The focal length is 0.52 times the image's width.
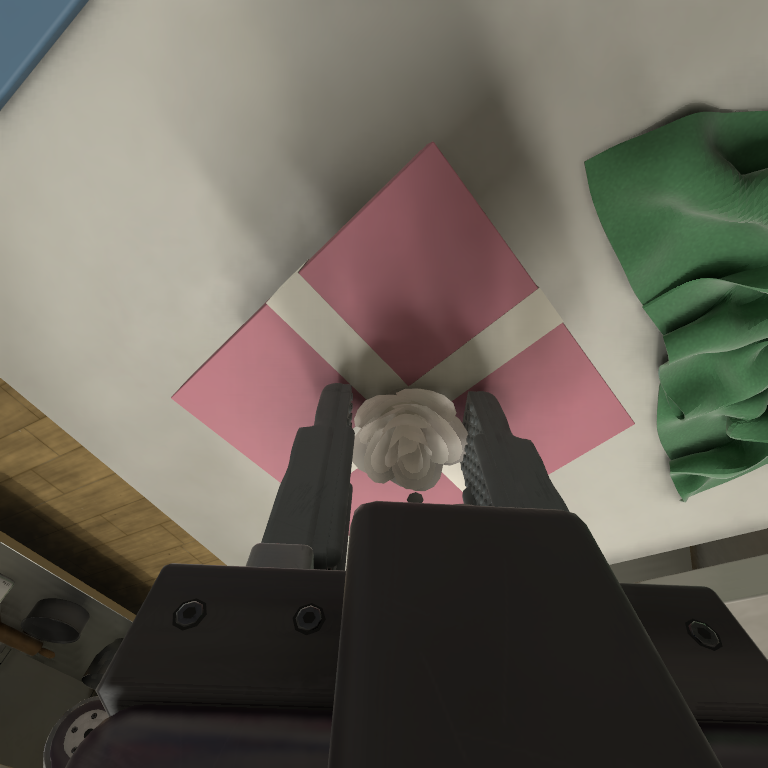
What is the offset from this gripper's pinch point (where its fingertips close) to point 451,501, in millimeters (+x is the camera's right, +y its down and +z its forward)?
(22, 40, 29)

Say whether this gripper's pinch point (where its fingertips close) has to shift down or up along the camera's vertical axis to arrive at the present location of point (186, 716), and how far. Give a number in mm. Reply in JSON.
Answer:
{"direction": "down", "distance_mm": 28}

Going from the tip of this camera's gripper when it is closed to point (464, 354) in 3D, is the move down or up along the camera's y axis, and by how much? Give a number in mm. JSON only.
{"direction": "up", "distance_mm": 24}

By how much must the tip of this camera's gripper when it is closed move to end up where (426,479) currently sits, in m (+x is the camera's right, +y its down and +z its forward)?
(0.006, 0.020, -0.013)

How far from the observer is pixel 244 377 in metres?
0.157

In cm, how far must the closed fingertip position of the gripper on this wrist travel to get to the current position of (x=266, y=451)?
6.2

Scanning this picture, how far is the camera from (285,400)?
0.532 ft

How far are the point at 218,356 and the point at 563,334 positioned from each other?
4.98 inches

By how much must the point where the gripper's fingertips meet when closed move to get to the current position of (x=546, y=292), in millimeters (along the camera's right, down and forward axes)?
(93, -71, 101)

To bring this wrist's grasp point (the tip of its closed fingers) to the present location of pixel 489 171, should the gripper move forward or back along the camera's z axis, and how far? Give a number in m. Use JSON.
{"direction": "forward", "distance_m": 0.063}

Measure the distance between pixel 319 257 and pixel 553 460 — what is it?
0.412 ft

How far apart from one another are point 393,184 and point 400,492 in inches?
4.88

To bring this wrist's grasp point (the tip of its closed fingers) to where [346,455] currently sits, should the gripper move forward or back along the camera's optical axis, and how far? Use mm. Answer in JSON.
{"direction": "back", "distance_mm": 43}

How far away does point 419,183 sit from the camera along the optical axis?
12.6 cm

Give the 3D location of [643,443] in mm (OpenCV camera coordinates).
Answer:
(207, 47, 329)

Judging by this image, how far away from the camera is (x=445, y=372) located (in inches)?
6.12

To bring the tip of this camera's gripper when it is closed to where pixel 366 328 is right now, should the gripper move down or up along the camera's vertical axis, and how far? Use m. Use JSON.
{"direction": "up", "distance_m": 0.033}

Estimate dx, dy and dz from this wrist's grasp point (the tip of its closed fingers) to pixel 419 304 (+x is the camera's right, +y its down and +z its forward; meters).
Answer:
(0.004, -0.041, -0.014)

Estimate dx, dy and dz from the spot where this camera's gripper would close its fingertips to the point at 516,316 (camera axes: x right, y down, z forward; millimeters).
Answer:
(38, -37, -13)

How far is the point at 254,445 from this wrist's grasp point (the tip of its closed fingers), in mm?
66
